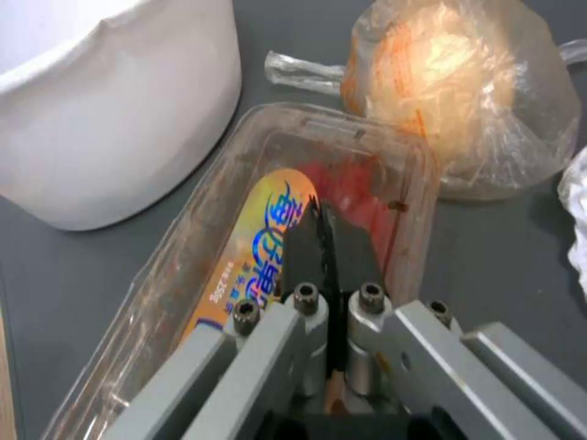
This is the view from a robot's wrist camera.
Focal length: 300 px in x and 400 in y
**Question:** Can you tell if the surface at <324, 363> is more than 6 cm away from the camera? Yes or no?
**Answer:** yes

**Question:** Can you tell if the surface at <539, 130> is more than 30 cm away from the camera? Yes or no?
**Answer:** no

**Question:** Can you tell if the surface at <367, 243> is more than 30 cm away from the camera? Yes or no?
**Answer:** no

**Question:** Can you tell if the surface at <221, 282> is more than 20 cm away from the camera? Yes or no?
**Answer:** no

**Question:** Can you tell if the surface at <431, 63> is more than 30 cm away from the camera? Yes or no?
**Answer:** no

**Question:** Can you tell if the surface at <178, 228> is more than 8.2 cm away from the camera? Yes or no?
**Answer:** yes

